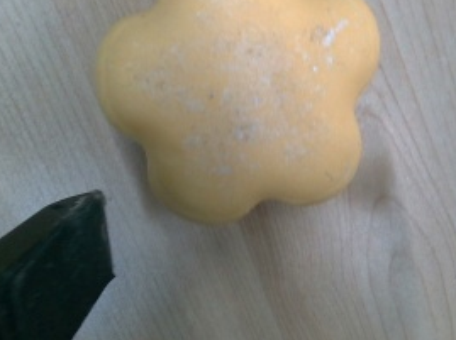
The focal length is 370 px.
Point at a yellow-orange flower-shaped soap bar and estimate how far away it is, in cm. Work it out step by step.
Location: (239, 97)
Opposite edges: (102, 106), (356, 106)
Span in the image = 356 - 102 = 254 px
Real span: about 5.8 cm
Distance from the camera = focal length * real span / span in the image = 370 * 5.8 / 254 = 8.4 cm
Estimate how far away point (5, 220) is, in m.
0.114
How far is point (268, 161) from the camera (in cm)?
8.2
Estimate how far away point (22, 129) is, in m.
0.109
